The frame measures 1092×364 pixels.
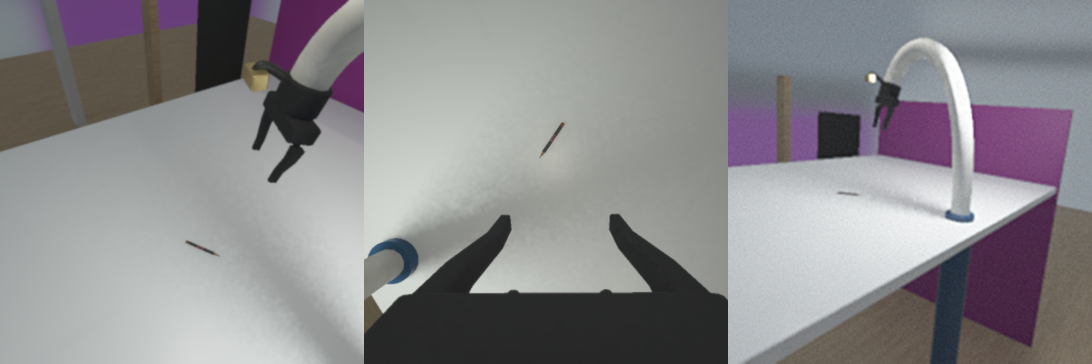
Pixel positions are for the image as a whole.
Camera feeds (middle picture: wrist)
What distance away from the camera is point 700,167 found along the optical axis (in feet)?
1.212

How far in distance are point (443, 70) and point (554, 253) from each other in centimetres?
43.3

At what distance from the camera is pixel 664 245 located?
385 millimetres

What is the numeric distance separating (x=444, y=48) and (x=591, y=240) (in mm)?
486

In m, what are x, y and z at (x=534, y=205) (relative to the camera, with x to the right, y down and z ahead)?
(-0.021, 0.050, 0.393)

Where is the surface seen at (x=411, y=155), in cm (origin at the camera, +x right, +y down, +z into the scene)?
(-26.9, -5.2, 39.9)

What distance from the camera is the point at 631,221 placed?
38.5cm

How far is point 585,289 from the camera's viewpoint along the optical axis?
15.75 inches

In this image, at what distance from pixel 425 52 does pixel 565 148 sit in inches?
13.03

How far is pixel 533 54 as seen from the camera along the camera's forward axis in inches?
14.67

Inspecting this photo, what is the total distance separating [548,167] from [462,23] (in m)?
0.323

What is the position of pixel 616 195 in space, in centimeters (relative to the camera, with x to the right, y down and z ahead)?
(15.2, 3.0, 38.3)

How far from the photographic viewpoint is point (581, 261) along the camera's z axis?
396 mm

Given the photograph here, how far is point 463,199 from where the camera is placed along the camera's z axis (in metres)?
0.400

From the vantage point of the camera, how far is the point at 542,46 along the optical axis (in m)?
0.370

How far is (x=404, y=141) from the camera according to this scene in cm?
39.8
